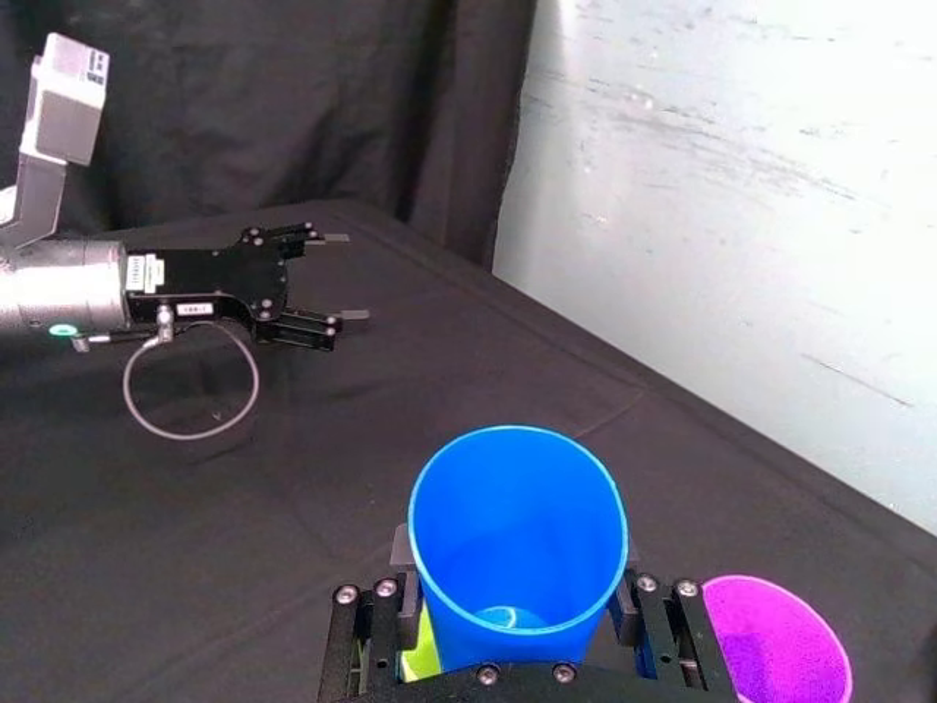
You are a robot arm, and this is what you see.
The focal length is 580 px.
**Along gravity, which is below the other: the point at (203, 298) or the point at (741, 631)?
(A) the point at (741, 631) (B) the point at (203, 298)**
(A)

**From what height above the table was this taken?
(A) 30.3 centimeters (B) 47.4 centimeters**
(A)

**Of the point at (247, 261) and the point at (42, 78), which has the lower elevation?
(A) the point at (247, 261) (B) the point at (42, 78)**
(A)

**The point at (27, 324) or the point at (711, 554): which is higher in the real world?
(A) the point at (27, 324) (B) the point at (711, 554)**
(A)

